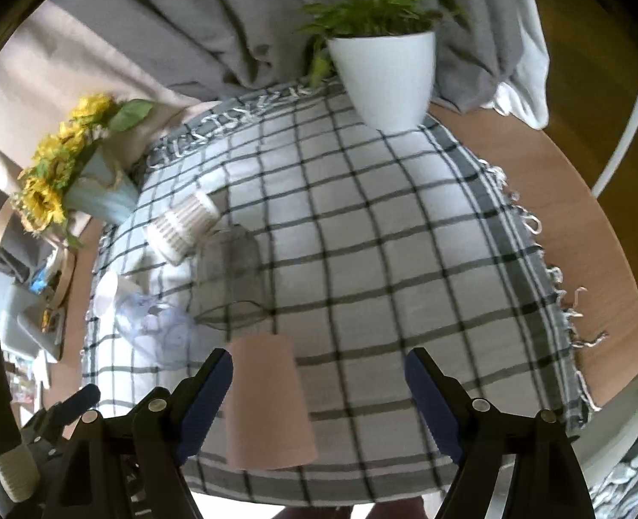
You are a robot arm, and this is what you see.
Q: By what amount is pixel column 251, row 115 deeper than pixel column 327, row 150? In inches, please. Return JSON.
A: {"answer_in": 3.5}
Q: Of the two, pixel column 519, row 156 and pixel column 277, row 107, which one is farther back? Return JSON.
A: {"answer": "pixel column 277, row 107"}
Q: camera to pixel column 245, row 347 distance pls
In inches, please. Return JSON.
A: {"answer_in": 7.7}
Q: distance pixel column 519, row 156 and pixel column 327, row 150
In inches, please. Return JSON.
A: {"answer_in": 11.1}
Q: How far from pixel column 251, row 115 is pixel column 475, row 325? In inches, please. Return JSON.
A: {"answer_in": 19.3}
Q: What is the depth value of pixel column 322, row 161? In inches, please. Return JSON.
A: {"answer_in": 13.4}
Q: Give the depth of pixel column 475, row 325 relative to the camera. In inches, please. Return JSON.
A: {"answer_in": 7.9}
